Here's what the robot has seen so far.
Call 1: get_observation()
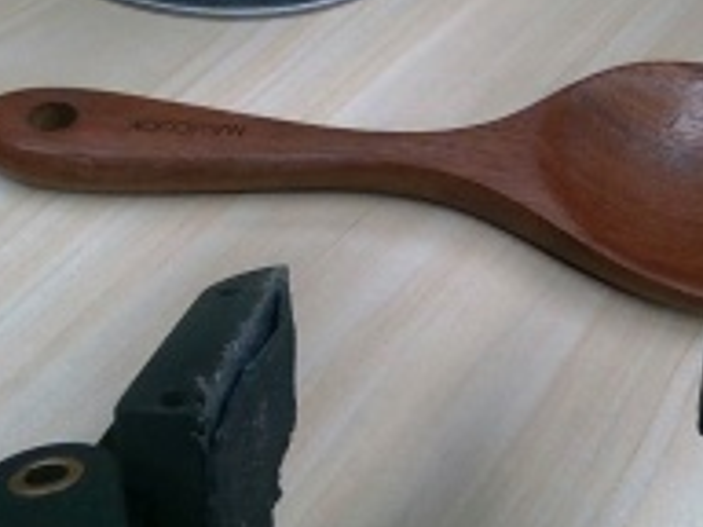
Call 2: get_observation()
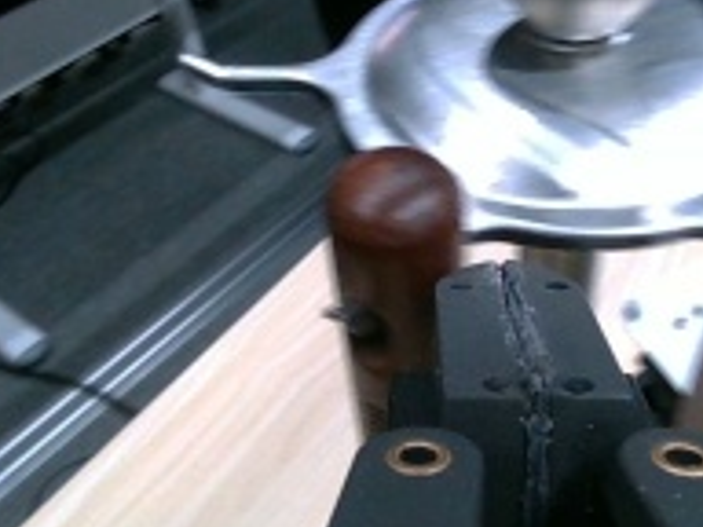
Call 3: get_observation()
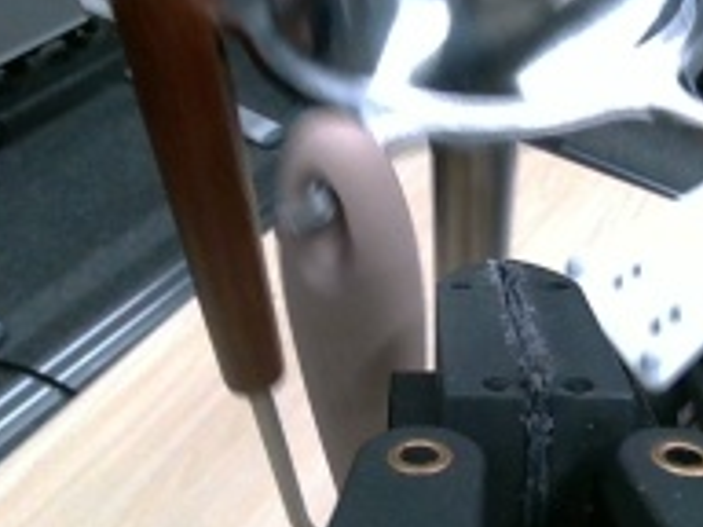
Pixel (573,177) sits 0.70 metres from the camera.
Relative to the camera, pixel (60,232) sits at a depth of 1.73 metres.
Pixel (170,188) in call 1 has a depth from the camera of 0.18 metres.
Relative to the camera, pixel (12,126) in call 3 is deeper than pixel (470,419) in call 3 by 1.93 metres.
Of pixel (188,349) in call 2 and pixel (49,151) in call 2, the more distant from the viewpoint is pixel (49,151) in call 2.
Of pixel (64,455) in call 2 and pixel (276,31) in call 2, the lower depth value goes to pixel (64,455) in call 2.
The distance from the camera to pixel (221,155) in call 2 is 1.91 metres.
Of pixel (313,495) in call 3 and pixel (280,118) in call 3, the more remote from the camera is pixel (280,118) in call 3.
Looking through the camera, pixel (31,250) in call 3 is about 1.70 metres away.
